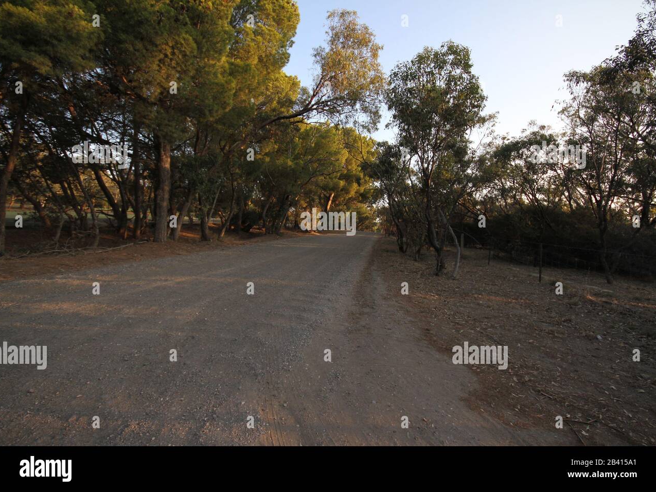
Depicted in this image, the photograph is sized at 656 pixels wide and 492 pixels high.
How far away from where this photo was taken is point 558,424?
2991mm

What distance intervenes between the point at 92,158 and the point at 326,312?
44.4ft

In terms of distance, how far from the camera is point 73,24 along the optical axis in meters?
8.66

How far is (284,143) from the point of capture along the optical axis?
20.6 meters

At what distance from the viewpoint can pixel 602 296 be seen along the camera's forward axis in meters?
9.31

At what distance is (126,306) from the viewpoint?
5.50m

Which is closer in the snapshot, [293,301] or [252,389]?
[252,389]

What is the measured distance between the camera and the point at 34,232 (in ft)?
52.5

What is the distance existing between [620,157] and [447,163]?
6464mm

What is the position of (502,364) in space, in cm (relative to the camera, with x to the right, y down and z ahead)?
(235, 159, 441)

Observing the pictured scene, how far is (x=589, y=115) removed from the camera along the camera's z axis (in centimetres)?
1267

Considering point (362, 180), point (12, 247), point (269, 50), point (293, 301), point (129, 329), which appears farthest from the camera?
point (362, 180)

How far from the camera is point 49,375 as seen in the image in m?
3.19

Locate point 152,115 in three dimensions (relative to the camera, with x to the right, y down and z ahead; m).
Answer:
(-6.29, -4.70, 11.75)

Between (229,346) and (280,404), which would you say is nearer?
(280,404)

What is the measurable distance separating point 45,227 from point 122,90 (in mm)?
8359

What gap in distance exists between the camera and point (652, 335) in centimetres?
572

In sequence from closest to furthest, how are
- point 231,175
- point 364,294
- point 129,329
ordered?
point 129,329 → point 364,294 → point 231,175

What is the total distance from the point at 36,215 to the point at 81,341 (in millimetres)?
15829

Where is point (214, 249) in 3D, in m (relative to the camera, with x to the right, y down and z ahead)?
(-5.55, 0.19, 15.97)

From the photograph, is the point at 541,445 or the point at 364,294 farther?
the point at 364,294

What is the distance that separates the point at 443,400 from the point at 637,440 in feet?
5.21

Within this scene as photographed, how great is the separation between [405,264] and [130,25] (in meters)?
13.6
